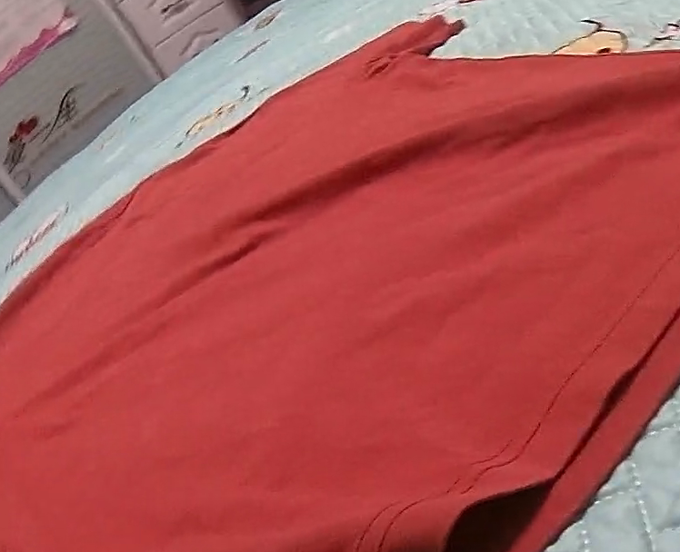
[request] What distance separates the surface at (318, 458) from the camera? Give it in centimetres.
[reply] 21.3 centimetres
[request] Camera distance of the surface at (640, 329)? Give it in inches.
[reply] 7.0 inches
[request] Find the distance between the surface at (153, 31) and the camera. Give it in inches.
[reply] 97.6 inches
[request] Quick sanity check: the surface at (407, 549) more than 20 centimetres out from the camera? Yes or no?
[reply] No
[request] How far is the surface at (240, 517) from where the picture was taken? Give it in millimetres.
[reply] 206 millimetres
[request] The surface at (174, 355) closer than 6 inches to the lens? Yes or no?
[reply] No
